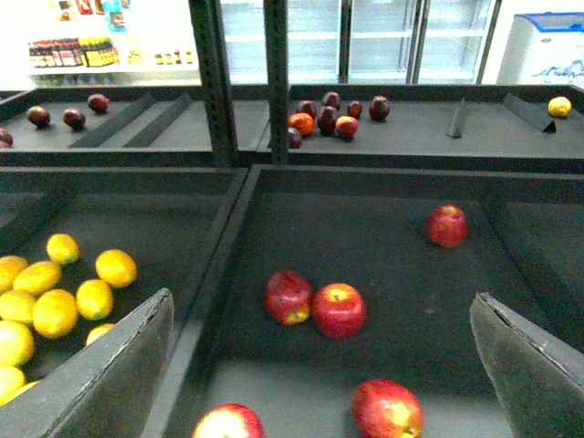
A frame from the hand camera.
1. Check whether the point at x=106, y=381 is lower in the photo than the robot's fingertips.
Yes.
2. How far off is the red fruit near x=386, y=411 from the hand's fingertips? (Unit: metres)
Looks like 0.381m.
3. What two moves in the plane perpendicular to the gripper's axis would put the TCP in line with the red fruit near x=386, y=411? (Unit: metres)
Go 0.099m right and 0.323m down.
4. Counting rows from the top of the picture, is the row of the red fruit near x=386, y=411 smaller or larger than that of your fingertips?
The row number is larger for the red fruit near x=386, y=411.
